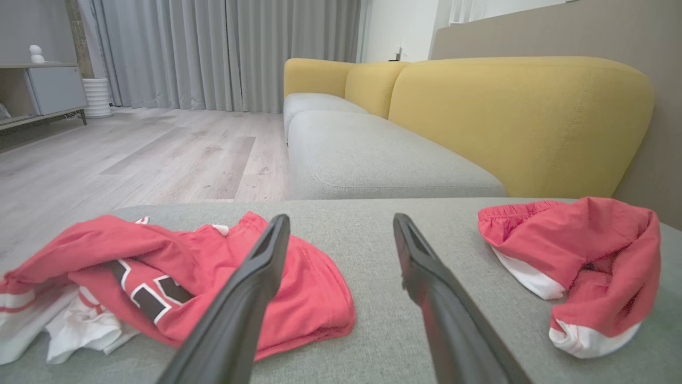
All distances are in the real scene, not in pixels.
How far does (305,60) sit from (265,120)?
777 mm

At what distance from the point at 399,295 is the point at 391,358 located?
6.1 centimetres

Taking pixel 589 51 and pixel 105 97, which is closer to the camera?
pixel 589 51

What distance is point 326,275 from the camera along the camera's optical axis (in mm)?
251

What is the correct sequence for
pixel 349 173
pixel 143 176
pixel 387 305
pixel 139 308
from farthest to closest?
pixel 143 176 > pixel 349 173 > pixel 387 305 > pixel 139 308

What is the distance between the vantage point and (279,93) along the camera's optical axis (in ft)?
11.178

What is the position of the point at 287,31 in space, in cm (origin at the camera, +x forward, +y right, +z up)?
(311.1, -66.8, 209.4)

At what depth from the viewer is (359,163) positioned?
67.9cm

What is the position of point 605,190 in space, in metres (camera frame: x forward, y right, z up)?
(0.710, 0.747, 0.038)

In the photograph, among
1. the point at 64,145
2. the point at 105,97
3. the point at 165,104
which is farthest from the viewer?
the point at 165,104

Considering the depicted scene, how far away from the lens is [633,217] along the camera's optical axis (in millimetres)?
263

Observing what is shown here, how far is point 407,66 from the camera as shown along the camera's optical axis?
1490 mm

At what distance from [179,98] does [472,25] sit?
3.293 m

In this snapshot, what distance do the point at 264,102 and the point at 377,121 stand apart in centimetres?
259.4

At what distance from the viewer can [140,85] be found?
3.006 metres

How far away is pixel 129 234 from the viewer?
20.3 cm

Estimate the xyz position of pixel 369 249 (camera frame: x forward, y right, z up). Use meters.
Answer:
(0.305, 0.032, -0.053)

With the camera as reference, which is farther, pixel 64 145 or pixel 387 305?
pixel 64 145

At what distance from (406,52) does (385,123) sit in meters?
1.149

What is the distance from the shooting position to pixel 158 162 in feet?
5.001

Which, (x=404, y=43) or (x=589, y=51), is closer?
(x=589, y=51)

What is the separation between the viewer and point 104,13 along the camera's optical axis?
8.639 ft

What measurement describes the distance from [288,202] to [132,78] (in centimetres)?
378.6
